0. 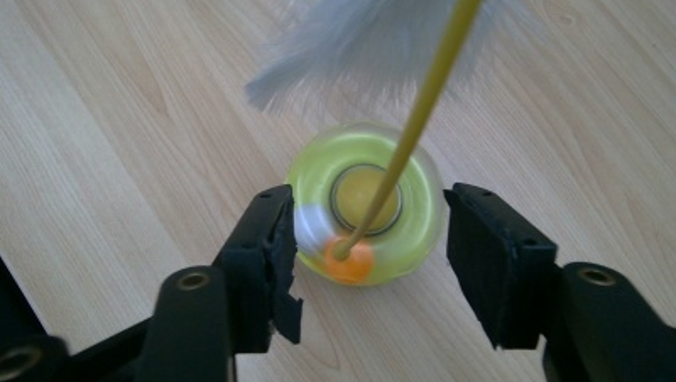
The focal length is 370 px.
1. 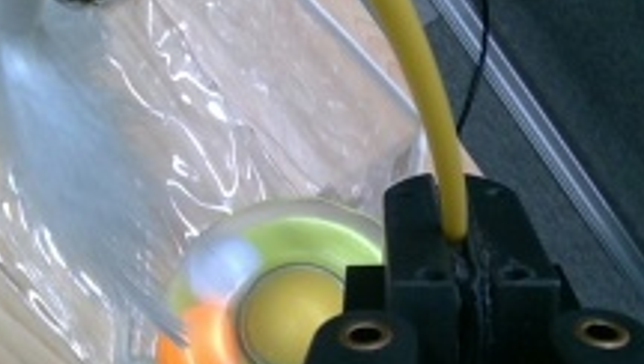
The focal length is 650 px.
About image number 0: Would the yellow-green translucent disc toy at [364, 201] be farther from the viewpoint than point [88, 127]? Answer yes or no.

No.

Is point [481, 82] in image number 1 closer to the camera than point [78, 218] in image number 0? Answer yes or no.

No.

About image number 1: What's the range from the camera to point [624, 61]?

1.575m.

